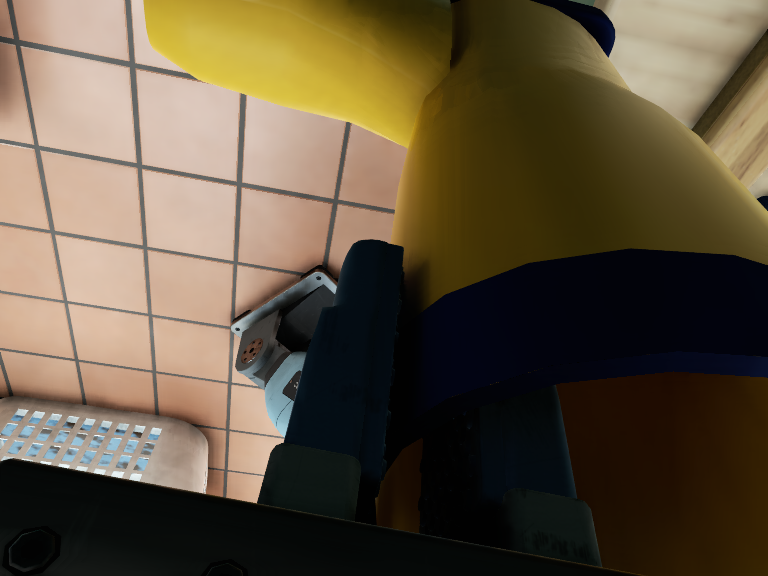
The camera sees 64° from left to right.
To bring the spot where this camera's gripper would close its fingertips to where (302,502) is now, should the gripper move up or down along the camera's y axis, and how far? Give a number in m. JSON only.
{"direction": "down", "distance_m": 0.018}

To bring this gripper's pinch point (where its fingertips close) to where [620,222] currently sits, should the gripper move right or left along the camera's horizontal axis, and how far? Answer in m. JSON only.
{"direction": "right", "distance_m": 0.033}

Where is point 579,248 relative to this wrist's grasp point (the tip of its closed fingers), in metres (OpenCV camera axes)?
(0.025, -0.014, -0.032)

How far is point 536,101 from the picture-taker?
14.8cm

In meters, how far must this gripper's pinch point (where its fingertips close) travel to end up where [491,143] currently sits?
0.044

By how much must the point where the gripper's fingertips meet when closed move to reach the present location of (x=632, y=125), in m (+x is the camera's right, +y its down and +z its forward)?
(0.048, -0.043, 0.005)

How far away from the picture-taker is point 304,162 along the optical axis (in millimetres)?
929

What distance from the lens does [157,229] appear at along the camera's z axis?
101.6cm

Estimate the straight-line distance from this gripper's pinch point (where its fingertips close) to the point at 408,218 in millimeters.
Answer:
25

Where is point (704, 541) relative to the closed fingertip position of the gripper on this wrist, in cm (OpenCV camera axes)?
(6.4, 4.9, 0.6)

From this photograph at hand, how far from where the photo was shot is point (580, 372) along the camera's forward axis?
0.080m

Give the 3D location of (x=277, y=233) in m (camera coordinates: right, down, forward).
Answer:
(-0.176, -0.090, 1.014)

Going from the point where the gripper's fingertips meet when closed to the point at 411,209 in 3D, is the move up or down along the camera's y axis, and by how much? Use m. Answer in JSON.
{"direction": "up", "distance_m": 0.025}

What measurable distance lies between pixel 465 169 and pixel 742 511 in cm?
9.8

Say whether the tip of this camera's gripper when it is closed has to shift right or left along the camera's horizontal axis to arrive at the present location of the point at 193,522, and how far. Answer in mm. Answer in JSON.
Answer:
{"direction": "left", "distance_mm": 26}

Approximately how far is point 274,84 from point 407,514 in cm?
18.5

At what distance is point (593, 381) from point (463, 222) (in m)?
0.082

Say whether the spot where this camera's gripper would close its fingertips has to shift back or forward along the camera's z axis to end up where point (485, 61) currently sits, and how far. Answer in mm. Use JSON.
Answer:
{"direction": "forward", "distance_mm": 67}

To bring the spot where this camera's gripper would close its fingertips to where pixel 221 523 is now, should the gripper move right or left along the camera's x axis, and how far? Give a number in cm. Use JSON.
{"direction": "left", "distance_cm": 2.3}

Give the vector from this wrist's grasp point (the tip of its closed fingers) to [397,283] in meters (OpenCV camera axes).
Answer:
(-0.004, -0.008, -0.022)
